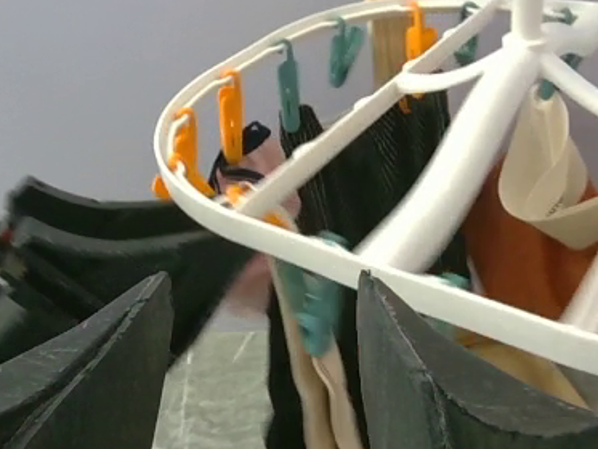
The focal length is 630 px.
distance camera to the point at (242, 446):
74.7 cm
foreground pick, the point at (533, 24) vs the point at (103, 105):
the point at (533, 24)
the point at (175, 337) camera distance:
31.1 cm
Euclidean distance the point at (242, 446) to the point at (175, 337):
48.3 cm
